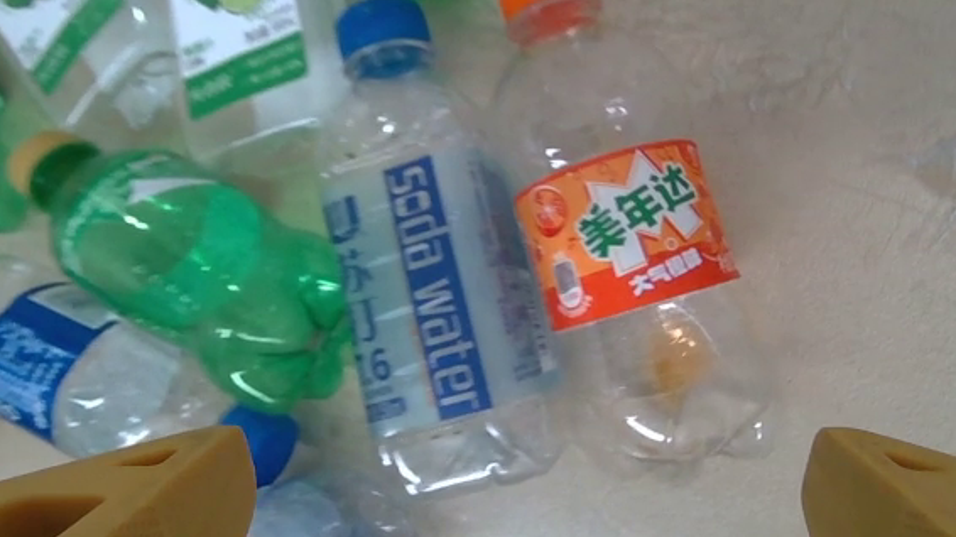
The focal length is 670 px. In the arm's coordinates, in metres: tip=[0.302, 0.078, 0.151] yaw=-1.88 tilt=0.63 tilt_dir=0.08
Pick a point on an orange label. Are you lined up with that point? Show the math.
Orange label: at (622, 227)
Spot straight below the gripper: (618, 380)
Error right in the picture: about 0.003 m
Error up in the picture: about 0.041 m
Picture right, in the arm's axes = (cos(yaw), sin(yaw)) = (cos(-1.88), sin(-1.88)) = (-0.304, -0.953)
Picture up, in the arm's axes = (-sin(yaw), cos(yaw)) = (0.953, -0.304)
Move = error right * picture right + error up * picture up = 0.003 * (-0.304, -0.953) + 0.041 * (0.953, -0.304) = (0.038, -0.015) m
Goal = tip + move = (0.302, 0.078) + (0.038, -0.015) = (0.340, 0.063) m
Distance to move = sqrt(0.038^2 + (-0.015)^2) = 0.041 m
Lined up (within 0.02 m)? 0.041 >= 0.02, so no
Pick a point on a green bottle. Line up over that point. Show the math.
Green bottle: at (173, 247)
Spot straight below the gripper: (618, 380)
Error right in the picture: about -0.151 m
Error up in the picture: about 0.038 m
Picture right, in the arm's axes = (cos(yaw), sin(yaw)) = (cos(-1.88), sin(-1.88)) = (-0.304, -0.953)
Picture up, in the arm's axes = (-sin(yaw), cos(yaw)) = (0.953, -0.304)
Move = error right * picture right + error up * picture up = -0.151 * (-0.304, -0.953) + 0.038 * (0.953, -0.304) = (0.082, 0.132) m
Goal = tip + move = (0.302, 0.078) + (0.082, 0.132) = (0.384, 0.210) m
Distance to move = sqrt(0.082^2 + 0.132^2) = 0.155 m
Already lined up (within 0.02 m)? 0.155 >= 0.02, so no
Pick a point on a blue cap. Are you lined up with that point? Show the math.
Blue cap: at (269, 433)
Spot straight below the gripper: (618, 380)
Error right in the picture: about -0.128 m
Error up in the picture: about -0.026 m
Picture right, in the arm's axes = (cos(yaw), sin(yaw)) = (cos(-1.88), sin(-1.88)) = (-0.304, -0.953)
Picture up, in the arm's axes = (-sin(yaw), cos(yaw)) = (0.953, -0.304)
Move = error right * picture right + error up * picture up = -0.128 * (-0.304, -0.953) + (-0.026) * (0.953, -0.304) = (0.014, 0.130) m
Goal = tip + move = (0.302, 0.078) + (0.014, 0.130) = (0.316, 0.208) m
Distance to move = sqrt(0.014^2 + 0.130^2) = 0.131 m
Lined up (within 0.02 m)? 0.131 >= 0.02, so no
